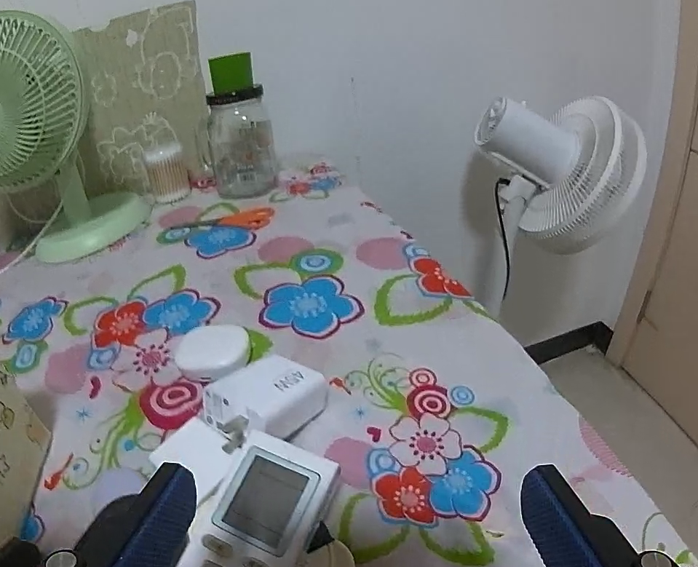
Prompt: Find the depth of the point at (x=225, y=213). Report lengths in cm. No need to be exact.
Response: 53

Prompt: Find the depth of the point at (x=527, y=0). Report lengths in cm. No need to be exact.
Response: 67

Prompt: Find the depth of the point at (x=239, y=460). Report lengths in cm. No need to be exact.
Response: 18

